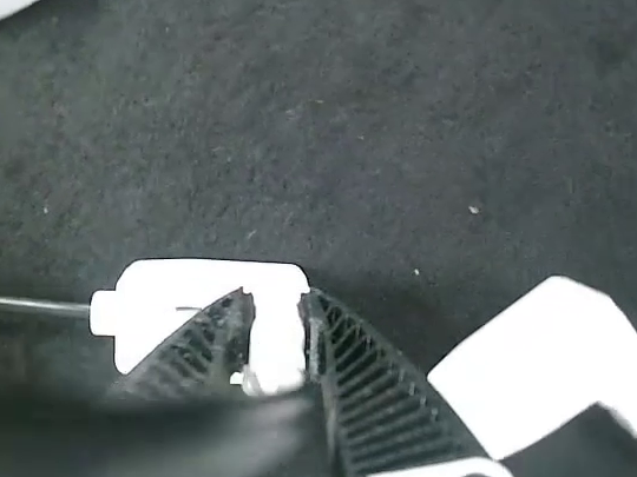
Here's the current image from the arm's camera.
Could you estimate how far the white angled plug at <545, 362> is from the camera in millimeters? Answer in JSON. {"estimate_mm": 119}
In three-dimensional space, how far apart are pixel <43, 216> and the white angled plug at <545, 362> in millimeters? Answer in JSON. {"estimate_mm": 130}
Where along the depth axis is pixel <630, 190>, counting from the camera in millimeters? Answer in JSON. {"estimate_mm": 141}
What's the distance between pixel <630, 190> and pixel <329, 232> in millimeters? Answer in JSON. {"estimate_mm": 78}
How far from pixel <64, 173> is pixel <392, 179> in millimeters? Answer in JSON. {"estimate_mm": 87}
How much distance separates the camera from pixel <392, 179> in millimeters? Answer in JSON. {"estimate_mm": 141}
Report the depth value at pixel <329, 232>. (in millimeters) Answer in JSON. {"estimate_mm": 142}
